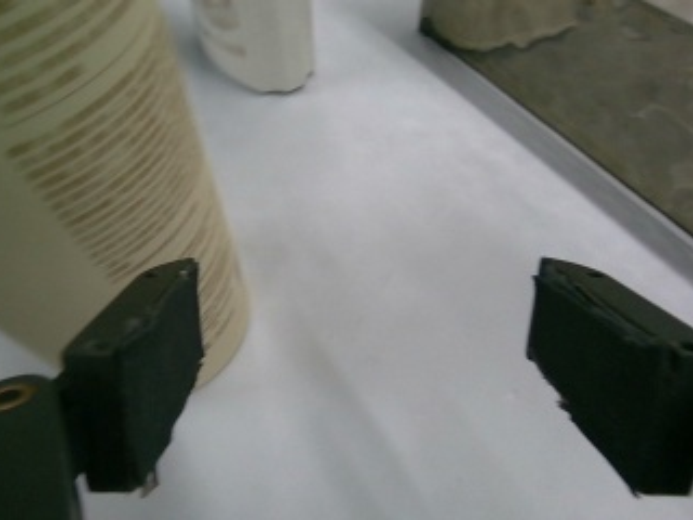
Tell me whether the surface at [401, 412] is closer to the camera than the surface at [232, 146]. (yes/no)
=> Yes
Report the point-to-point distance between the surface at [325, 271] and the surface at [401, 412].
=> 2.7 in
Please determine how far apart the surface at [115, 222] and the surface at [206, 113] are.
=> 7.4 in
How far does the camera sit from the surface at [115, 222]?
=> 3.9 in
